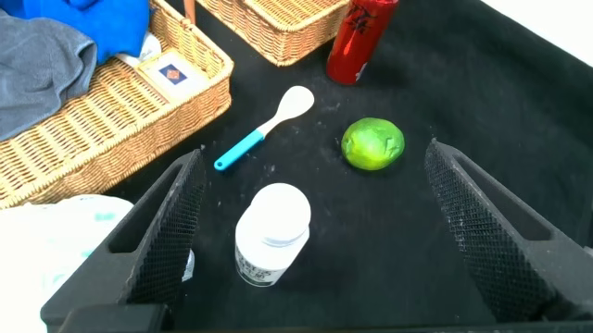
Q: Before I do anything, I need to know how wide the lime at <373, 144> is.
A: Close to 70 mm.
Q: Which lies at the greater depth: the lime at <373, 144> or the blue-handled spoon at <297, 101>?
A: The blue-handled spoon, it's more distant.
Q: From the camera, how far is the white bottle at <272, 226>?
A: It's 191 mm away.
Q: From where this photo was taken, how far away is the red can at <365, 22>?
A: Looks like 381 mm.
